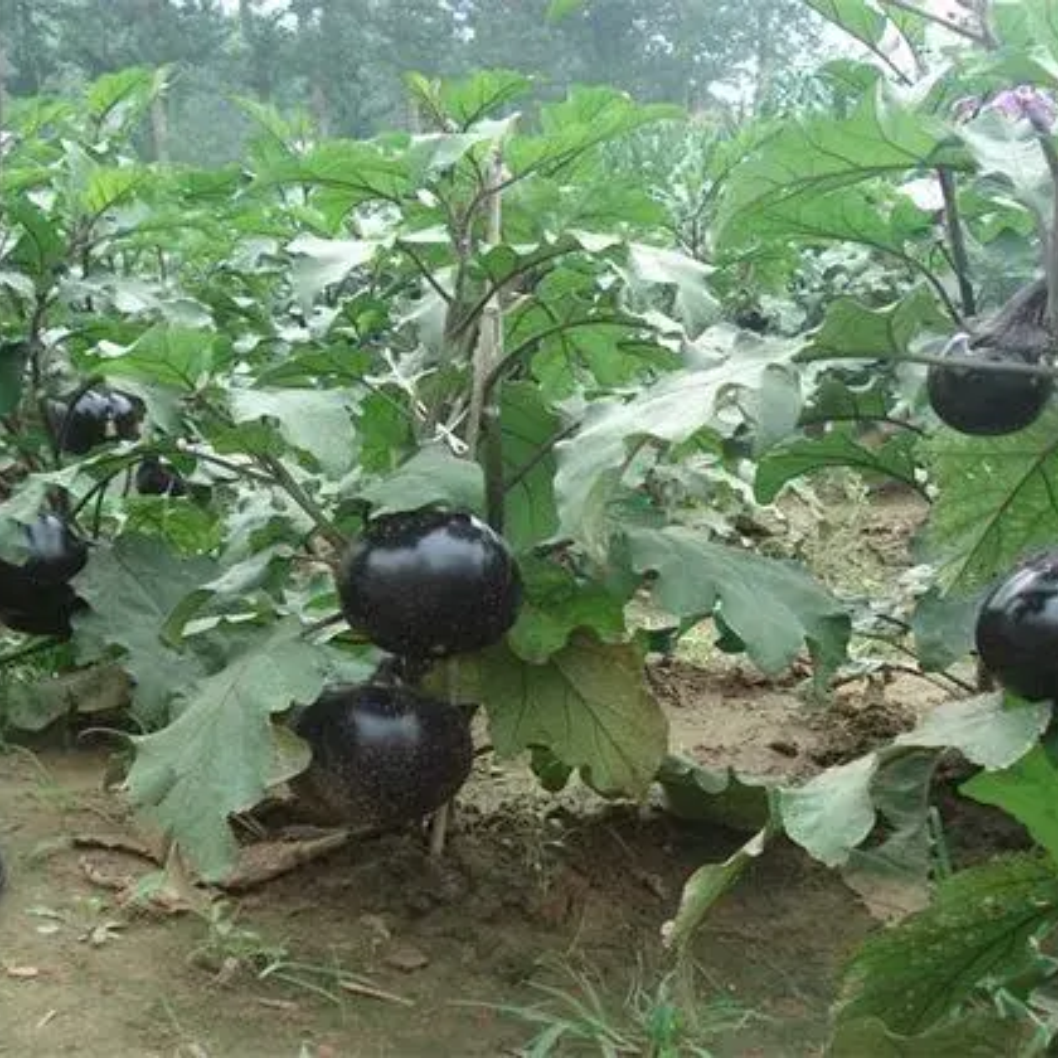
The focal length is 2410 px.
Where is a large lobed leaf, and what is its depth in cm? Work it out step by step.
Location: (225, 746)
Edges: (170, 835), (301, 625)
Span in the image = sqrt((301 - 170)^2 + (835 - 625)^2) = 248 px
Physical span: about 19.1 cm
Depth = focal length * physical span / span in the image = 2410 * 19.1 / 248 = 185.6 cm
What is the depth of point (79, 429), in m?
2.73
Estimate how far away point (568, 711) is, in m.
2.06
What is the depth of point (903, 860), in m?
1.67
